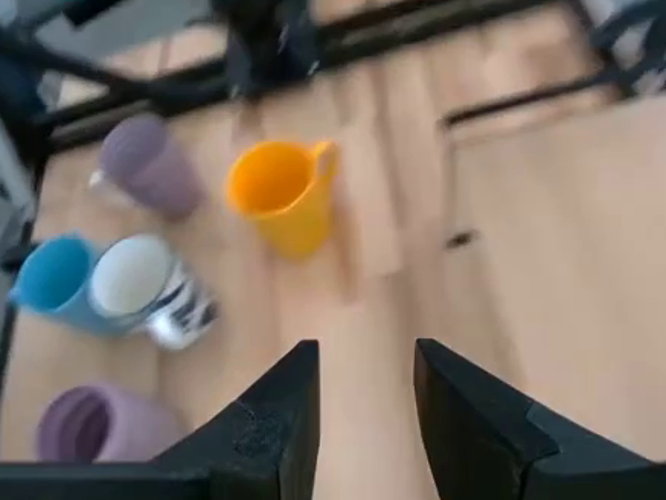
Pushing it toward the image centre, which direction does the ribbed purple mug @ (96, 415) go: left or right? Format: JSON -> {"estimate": "right"}
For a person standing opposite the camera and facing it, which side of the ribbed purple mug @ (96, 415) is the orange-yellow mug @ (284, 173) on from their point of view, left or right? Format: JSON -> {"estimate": "left"}
